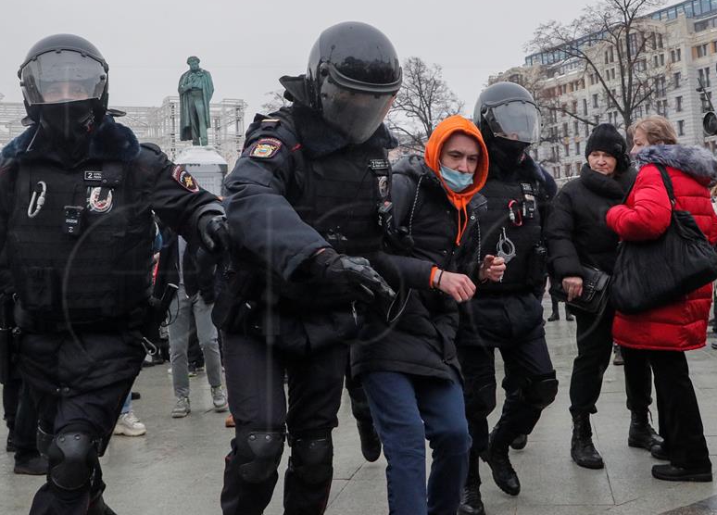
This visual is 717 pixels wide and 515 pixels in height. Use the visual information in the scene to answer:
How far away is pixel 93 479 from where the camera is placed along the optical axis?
3242mm

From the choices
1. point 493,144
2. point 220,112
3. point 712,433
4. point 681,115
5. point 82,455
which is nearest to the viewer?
point 82,455

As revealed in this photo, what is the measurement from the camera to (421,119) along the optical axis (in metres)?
29.6

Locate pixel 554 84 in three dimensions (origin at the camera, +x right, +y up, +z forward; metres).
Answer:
(12.21, 10.77, 49.81)

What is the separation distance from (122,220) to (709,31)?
82441 millimetres

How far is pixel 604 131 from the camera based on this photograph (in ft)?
16.3

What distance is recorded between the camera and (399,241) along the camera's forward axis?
3448 millimetres

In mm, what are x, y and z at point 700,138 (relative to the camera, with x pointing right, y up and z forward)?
(29604, 10296, 69170)

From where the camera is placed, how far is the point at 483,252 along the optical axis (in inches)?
163

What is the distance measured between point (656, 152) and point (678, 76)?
75326mm

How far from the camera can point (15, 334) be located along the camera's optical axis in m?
3.35

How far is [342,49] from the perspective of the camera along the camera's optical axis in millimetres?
3146

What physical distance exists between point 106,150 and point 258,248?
0.97 m

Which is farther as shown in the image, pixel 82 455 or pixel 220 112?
pixel 220 112

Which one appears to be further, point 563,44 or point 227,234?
point 563,44

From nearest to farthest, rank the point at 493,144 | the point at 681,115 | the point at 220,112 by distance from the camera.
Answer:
the point at 493,144, the point at 220,112, the point at 681,115

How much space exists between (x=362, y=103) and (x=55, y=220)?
132cm

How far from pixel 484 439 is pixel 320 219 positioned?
1711 mm

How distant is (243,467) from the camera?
296 centimetres

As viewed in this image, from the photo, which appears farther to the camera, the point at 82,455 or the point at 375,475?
the point at 375,475

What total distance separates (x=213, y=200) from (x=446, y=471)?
58.0 inches

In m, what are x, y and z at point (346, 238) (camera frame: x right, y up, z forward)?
(-0.05, 0.08, 3.20)

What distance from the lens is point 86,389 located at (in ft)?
10.3
